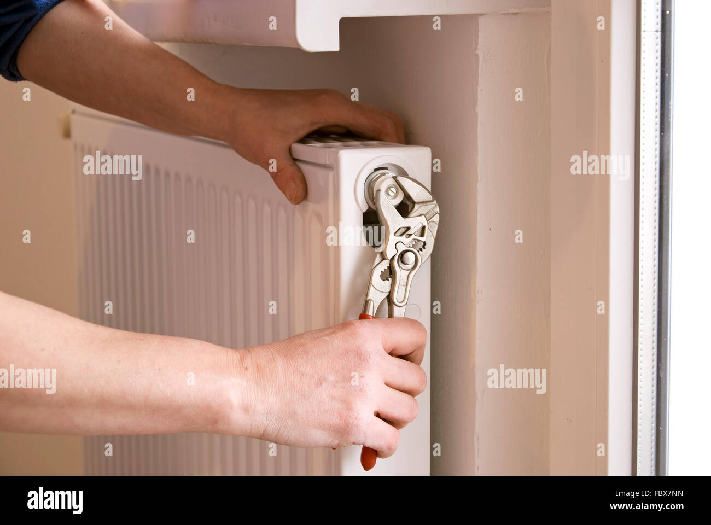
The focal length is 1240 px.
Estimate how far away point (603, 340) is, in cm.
78.9
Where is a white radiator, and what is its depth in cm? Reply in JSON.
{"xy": [230, 273], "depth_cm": 96.3}
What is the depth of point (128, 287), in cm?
114.1
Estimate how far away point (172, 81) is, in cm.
91.2
